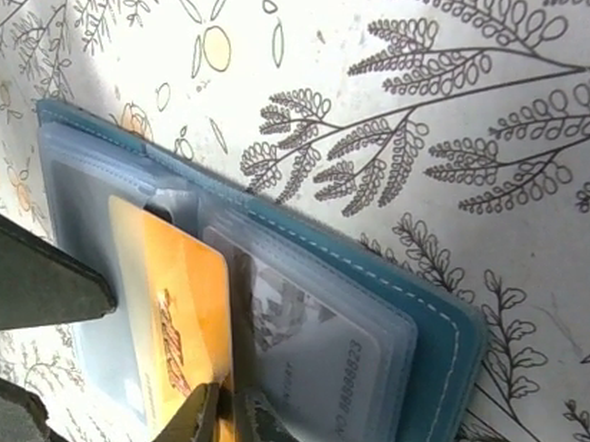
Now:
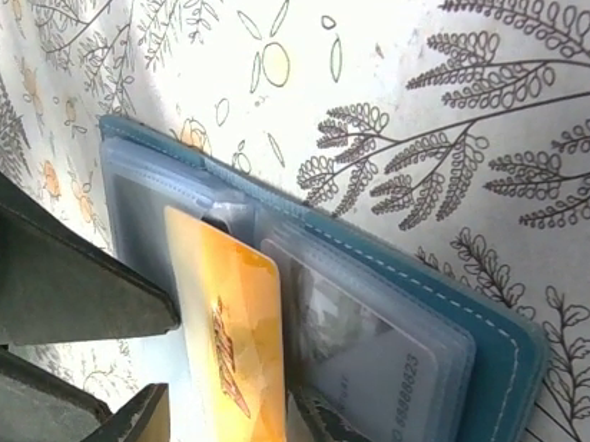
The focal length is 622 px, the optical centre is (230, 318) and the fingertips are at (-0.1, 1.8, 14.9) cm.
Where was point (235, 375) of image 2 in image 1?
[183, 368]
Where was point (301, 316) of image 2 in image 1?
[246, 305]
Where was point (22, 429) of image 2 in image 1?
out of view
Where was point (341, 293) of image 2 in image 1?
[284, 281]
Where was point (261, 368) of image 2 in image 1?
[209, 360]
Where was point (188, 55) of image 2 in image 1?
[127, 37]
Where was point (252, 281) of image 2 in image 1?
[198, 270]
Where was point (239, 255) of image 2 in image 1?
[184, 244]
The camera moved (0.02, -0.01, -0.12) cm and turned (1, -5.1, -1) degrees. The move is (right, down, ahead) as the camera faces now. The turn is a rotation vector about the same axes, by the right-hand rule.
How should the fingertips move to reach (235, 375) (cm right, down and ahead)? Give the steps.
In image 1: (183, 368)
Lens distortion: small
Without the rotation = (183, 368) rotated by (-1, 5.1, 1) degrees = (237, 378)
Parallax in y = 378 - 375 = 3 px, too small to triangulate
Depth ≈ 16.5 cm
Right of the camera = (x - centre x) · depth / focal length = (235 - 230) · 16.5 / 622 = 0.1 cm
Down from the camera = (y - centre y) · depth / focal length = (375 - 318) · 16.5 / 622 = 1.5 cm
From the fingertips = (right, down, depth) - fingertips = (0.1, 1.5, 16.5) - (-0.1, 1.8, 14.9) = (0.2, -0.3, 1.6) cm
Between the fingers? maybe
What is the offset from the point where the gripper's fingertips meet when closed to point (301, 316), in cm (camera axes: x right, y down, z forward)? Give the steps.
In image 1: (246, 305)
Lens distortion: small
Without the rotation = (246, 305) rotated by (-1, 5.1, 1) degrees = (302, 317)
Parallax in x = 302 - 301 = 1 px, too small to triangulate
Depth ≈ 14.5 cm
Right of the camera = (x - centre x) · depth / focal length = (301 - 230) · 14.5 / 622 = 1.7 cm
Down from the camera = (y - centre y) · depth / focal length = (316 - 318) · 14.5 / 622 = 0.0 cm
From the fingertips = (right, down, depth) - fingertips = (1.7, 0.0, 14.5) - (-0.1, 1.8, 14.9) = (1.8, -1.8, -0.4) cm
Between the fingers? maybe
